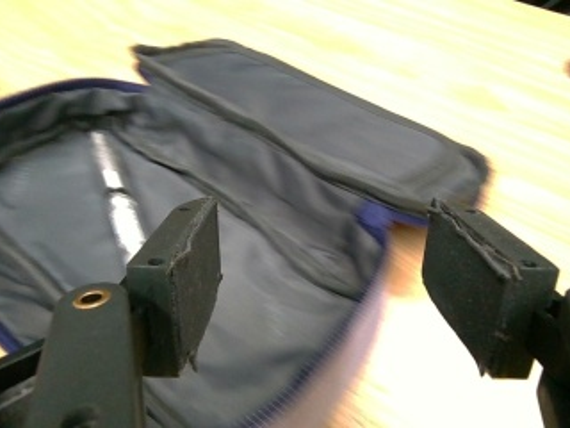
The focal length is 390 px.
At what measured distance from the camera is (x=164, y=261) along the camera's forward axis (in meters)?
0.07

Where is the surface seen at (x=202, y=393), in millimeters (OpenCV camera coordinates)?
(-32, 70, 151)

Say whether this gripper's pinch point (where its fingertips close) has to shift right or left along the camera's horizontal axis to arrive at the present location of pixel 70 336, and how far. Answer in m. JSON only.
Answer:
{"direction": "left", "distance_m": 0.043}

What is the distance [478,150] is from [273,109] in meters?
0.13

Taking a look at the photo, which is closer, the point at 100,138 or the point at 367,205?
the point at 367,205

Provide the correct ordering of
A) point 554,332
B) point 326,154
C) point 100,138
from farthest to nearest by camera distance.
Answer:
point 100,138, point 326,154, point 554,332

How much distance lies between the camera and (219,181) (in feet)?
0.69

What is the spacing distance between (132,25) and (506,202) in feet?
1.06

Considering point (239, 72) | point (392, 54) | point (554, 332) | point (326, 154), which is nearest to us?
point (554, 332)

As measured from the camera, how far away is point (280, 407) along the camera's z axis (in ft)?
0.35

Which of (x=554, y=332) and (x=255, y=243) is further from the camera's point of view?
(x=255, y=243)

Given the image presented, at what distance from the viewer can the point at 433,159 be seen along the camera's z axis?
7.68 inches

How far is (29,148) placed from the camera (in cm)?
22.5

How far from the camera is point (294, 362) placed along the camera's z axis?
15.8cm

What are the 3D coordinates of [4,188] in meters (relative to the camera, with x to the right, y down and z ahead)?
(-0.149, -0.014, 0.207)

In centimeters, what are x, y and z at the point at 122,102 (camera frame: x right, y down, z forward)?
(-9.8, -6.7, 23.5)

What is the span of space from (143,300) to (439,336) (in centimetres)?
14.1

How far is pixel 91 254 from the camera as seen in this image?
0.613 feet

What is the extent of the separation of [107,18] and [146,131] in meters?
0.18

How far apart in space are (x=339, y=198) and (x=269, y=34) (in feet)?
0.70

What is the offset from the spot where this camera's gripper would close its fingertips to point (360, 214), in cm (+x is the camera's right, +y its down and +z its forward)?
(2.3, -0.6, 5.7)

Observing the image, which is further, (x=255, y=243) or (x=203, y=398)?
(x=255, y=243)

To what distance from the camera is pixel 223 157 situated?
21.0 centimetres

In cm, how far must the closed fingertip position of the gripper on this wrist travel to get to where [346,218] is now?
6.5

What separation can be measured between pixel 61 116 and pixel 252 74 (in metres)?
0.12

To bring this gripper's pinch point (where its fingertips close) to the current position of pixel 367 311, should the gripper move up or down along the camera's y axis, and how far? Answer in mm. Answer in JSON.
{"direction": "down", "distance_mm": 28}

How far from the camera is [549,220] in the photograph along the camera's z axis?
207 millimetres
